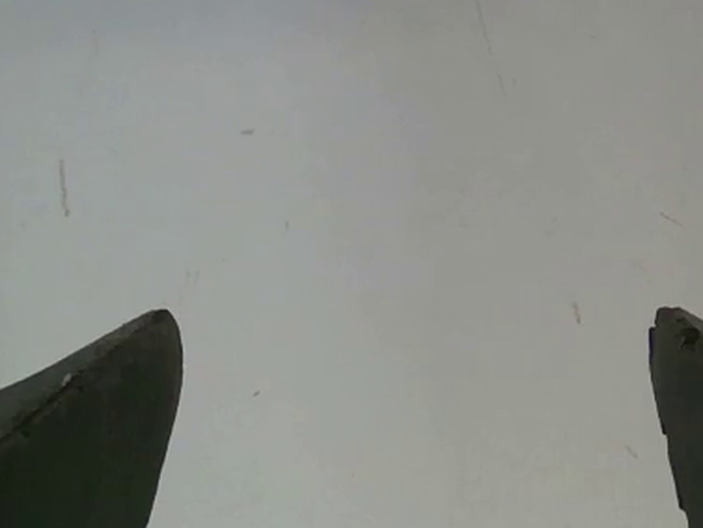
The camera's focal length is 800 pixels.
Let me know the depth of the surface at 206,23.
37.4 cm
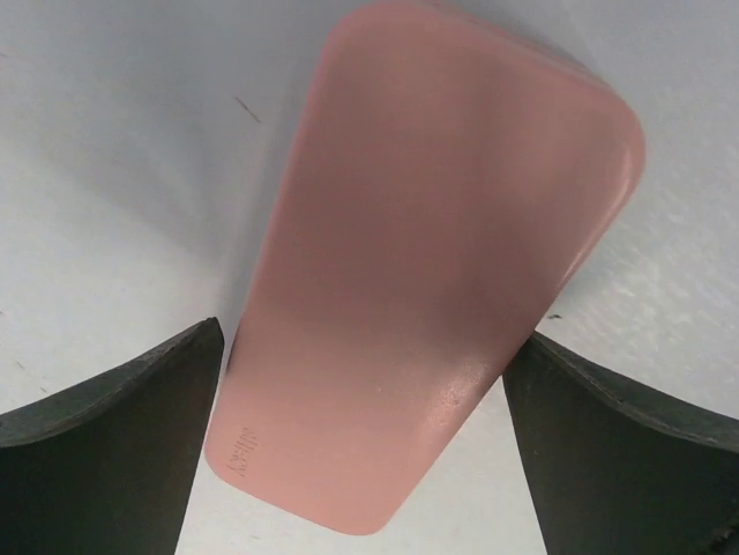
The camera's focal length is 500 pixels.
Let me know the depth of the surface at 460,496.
19.9 cm
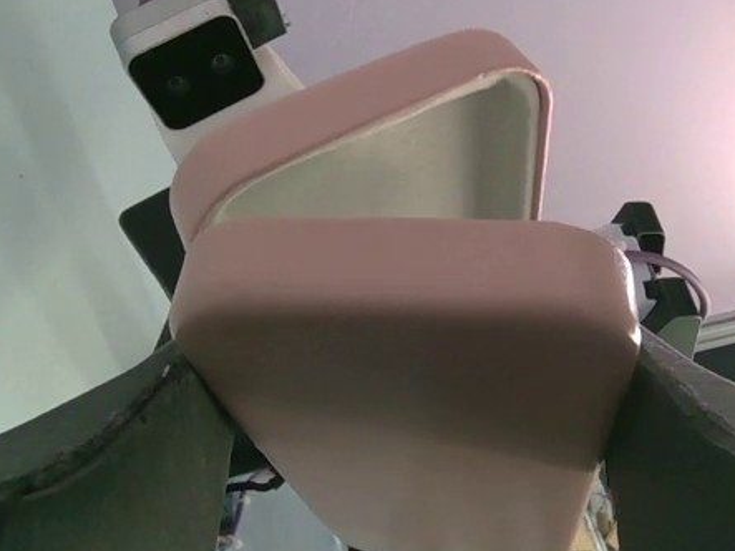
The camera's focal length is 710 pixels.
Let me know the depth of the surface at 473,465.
12.5 cm
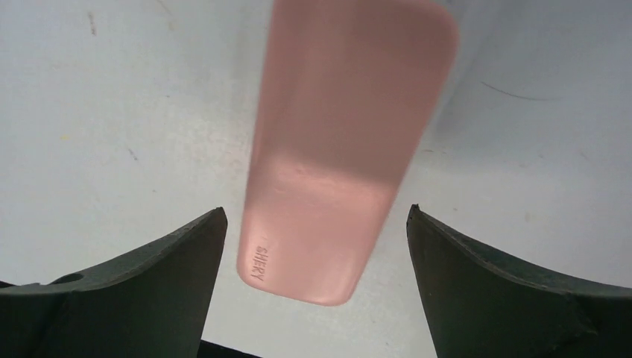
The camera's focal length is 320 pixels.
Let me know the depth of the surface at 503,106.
14.9 cm
